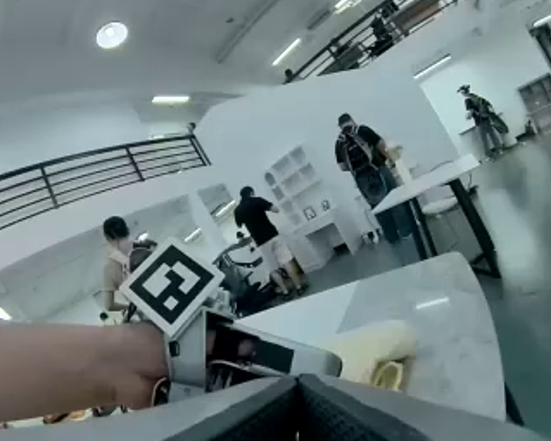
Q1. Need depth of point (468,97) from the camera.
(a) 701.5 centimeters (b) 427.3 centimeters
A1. (b)

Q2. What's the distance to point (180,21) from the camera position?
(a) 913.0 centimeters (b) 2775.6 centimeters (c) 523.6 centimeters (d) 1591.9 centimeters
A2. (c)

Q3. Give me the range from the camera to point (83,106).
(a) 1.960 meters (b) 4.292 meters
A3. (b)

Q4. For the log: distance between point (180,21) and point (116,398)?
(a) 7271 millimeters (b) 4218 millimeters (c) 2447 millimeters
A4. (a)

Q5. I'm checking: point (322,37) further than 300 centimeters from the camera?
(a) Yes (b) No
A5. (a)

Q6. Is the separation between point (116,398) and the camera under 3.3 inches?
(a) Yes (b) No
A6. (b)

